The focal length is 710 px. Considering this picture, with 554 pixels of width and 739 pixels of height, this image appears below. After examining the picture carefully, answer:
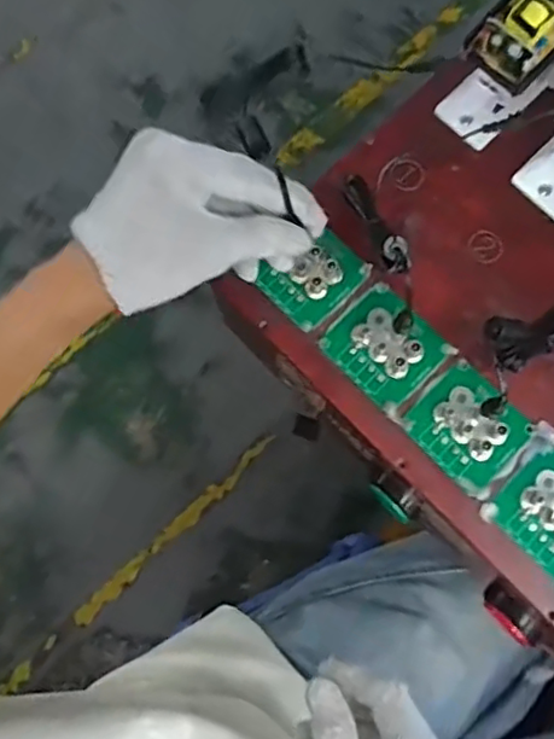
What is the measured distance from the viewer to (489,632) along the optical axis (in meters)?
0.611

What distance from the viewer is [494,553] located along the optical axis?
437mm

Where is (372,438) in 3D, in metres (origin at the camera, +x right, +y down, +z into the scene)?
(0.061, 0.044, 0.449)

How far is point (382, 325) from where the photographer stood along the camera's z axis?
459 millimetres

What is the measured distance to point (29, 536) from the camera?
1.155m

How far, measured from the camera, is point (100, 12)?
4.238 ft

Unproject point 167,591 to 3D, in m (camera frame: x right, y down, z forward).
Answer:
(-0.172, 0.348, 1.139)

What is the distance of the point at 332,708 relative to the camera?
1.397 ft

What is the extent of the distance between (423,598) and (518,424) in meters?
0.236

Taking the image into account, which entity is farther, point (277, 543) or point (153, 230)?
point (277, 543)

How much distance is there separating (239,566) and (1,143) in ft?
2.917

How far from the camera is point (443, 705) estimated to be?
596 mm

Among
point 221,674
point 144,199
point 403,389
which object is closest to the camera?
point 144,199

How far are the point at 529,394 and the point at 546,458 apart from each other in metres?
0.042

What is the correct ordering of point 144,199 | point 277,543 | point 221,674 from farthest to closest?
1. point 277,543
2. point 221,674
3. point 144,199

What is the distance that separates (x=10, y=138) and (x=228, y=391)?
0.639 metres

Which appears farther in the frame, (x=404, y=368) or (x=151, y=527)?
(x=151, y=527)

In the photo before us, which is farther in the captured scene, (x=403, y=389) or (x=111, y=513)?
(x=111, y=513)

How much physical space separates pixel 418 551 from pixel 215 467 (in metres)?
0.603

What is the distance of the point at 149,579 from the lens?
3.770 feet

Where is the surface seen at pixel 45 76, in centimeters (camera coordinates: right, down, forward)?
(-43.0, -54.5, 131.7)

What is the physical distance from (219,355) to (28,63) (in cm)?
65.7

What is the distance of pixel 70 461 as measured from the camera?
1187 mm
